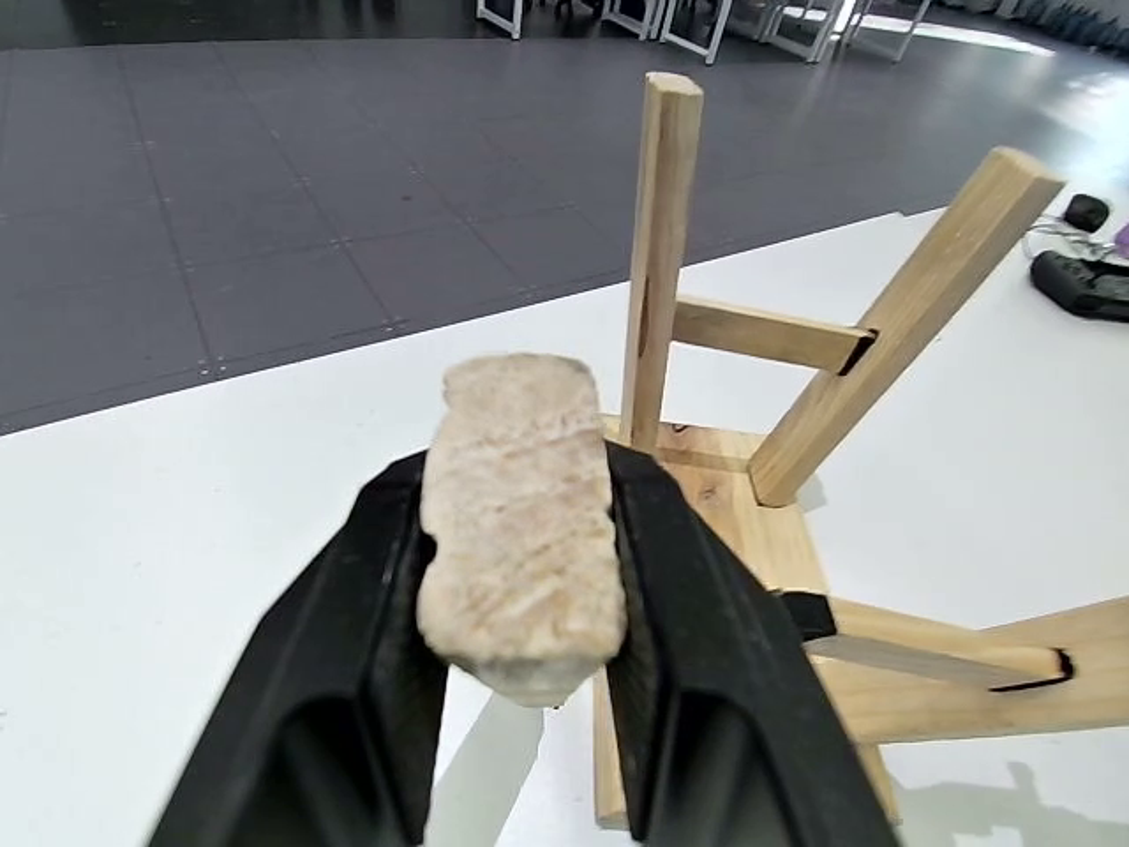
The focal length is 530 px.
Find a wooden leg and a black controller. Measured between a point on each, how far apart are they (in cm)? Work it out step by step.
Wooden leg: at (1006, 194), depth ≈ 20.7 cm
Black controller: at (1091, 290), depth ≈ 64.7 cm
Offset in the image plane ≈ 48.6 cm
Depth offset = 64.7 − 20.7 = 44.0 cm
Total distance = √(offset in the image plane² + depth offset²) = √(48.6² + 44.0²) = 65.6 cm
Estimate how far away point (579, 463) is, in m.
0.07
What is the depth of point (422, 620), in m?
0.06
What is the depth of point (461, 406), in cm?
7.5
